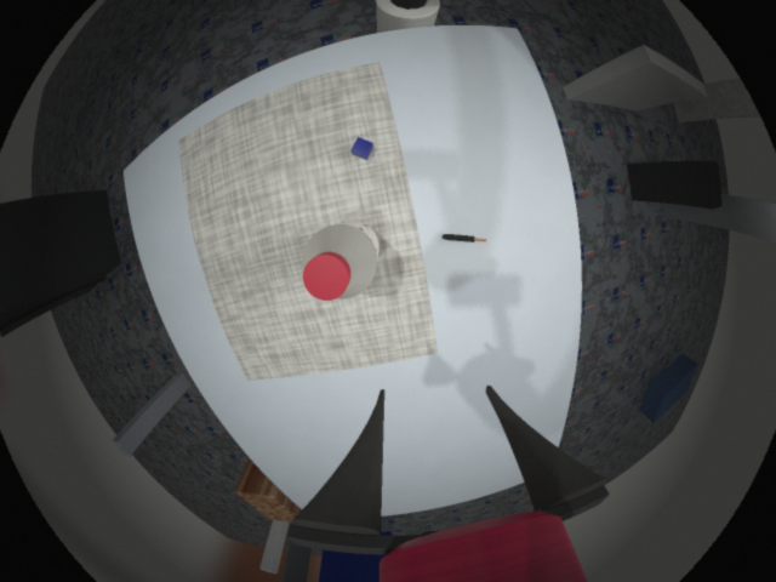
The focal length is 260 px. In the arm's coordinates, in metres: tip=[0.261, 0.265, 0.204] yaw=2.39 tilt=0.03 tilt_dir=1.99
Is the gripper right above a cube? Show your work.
Cube: pixel (361, 148)
Spot straight below the gripper: (408, 292)
Error right in the image ≈ -0.057 m
Error up in the image ≈ 0.178 m
Image right, in the arm's axes = (cos(yaw), sin(yaw)) = (cos(2.39), sin(2.39)) = (-0.731, 0.683)
Image up, in the arm's axes = (-sin(yaw), cos(yaw)) = (-0.683, -0.731)
Move = error right × image right + error up × image up = -0.057 × (-0.731, 0.683) + 0.178 × (-0.683, -0.731) = (-0.080, -0.169) m
Target = tip + move = (0.261, 0.265) + (-0.080, -0.169) = (0.181, 0.096) m
Length of the move = √((-0.080)² + (-0.169)²) = 0.187 m
Lined up (within 0.02 m)? 0.187 ≥ 0.02, so no
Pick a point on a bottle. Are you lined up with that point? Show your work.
Bottle: pixel (332, 269)
Spot straight below the gripper: (408, 292)
Error right in the image ≈ -0.064 m
Error up in the image ≈ 0.067 m
Image right, in the arm's axes = (cos(yaw), sin(yaw)) = (cos(2.39), sin(2.39)) = (-0.731, 0.683)
Image up, in the arm's axes = (-sin(yaw), cos(yaw)) = (-0.683, -0.731)
Move = error right × image right + error up × image up = -0.064 × (-0.731, 0.683) + 0.067 × (-0.683, -0.731) = (0.001, -0.093) m
Target = tip + move = (0.261, 0.265) + (0.001, -0.093) = (0.262, 0.172) m
Length of the move = √(0.001² + (-0.093)²) = 0.093 m
Lined up (within 0.02 m)? 0.093 ≥ 0.02, so no
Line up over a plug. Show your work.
Plug: pixel (461, 238)
Spot straight below the gripper: (408, 292)
Error right in the image ≈ 0.065 m
Error up in the image ≈ 0.073 m
Image right, in the arm's axes = (cos(yaw), sin(yaw)) = (cos(2.39), sin(2.39)) = (-0.731, 0.683)
Image up, in the arm's axes = (-sin(yaw), cos(yaw)) = (-0.683, -0.731)
Move = error right × image right + error up × image up = 0.065 × (-0.731, 0.683) + 0.073 × (-0.683, -0.731) = (-0.097, -0.009) m
Target = tip + move = (0.261, 0.265) + (-0.097, -0.009) = (0.164, 0.256) m
Length of the move = √((-0.097)² + (-0.009)²) = 0.097 m
Lined up already (within 0.02 m)? 0.097 ≥ 0.02, so no
